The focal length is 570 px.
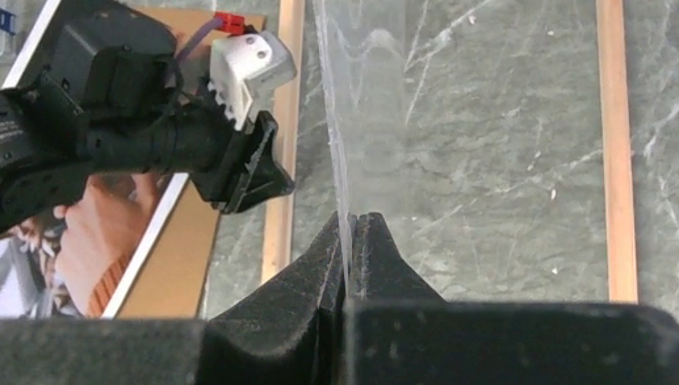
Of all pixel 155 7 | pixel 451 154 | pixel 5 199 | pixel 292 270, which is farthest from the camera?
pixel 155 7

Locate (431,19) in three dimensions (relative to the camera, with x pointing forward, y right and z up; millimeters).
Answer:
(560, 93, 175)

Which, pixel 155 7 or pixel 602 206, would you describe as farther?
pixel 155 7

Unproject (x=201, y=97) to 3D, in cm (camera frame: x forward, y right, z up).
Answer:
(46.8, -11.1, 7.7)

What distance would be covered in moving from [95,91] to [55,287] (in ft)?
1.197

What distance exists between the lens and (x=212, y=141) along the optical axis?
465 mm

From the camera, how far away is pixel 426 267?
533 millimetres

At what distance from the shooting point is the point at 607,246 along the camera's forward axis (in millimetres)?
482

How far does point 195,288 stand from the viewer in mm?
606

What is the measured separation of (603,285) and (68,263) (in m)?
0.556

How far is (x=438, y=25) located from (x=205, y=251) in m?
0.332

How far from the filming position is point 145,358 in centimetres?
3.3

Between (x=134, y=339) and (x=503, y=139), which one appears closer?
(x=134, y=339)

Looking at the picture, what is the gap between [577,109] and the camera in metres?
0.504

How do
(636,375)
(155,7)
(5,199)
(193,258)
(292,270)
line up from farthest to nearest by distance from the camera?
(155,7), (193,258), (5,199), (292,270), (636,375)

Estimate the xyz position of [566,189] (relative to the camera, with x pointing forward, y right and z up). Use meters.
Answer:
(0.500, 0.205, 0.002)

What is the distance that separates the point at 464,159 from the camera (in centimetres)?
53.3

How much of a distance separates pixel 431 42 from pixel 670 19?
0.221 metres

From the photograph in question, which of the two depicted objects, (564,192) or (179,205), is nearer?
(564,192)

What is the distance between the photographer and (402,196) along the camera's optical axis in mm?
555

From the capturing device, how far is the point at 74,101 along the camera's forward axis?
379mm

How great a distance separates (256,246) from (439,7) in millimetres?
305

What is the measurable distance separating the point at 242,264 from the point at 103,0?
0.375 m
